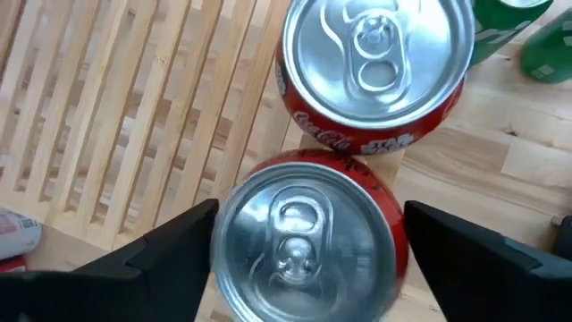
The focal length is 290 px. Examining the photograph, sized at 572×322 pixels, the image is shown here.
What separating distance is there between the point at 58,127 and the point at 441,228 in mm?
295

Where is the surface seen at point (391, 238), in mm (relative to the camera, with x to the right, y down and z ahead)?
(30, 23, 87)

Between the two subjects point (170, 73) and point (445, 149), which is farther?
point (445, 149)

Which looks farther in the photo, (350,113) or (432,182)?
(432,182)

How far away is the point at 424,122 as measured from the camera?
0.089 metres

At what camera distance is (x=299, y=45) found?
0.290ft

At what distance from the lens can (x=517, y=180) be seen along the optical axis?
0.339 m

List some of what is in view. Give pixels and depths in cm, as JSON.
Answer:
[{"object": "red can", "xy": [304, 241], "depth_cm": 8.7}]

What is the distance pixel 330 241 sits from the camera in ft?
0.287

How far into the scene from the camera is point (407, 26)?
0.276 ft

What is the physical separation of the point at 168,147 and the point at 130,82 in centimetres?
6.4

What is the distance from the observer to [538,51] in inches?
12.19

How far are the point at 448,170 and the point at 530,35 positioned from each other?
0.591 ft

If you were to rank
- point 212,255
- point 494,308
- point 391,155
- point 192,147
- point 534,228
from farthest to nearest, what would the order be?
point 534,228, point 192,147, point 391,155, point 212,255, point 494,308

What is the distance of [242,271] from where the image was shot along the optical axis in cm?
9.0

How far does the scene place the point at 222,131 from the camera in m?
0.224

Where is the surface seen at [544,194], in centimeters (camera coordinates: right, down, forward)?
(29.5, 3.9, 33.4)

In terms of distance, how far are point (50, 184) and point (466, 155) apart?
43.1cm
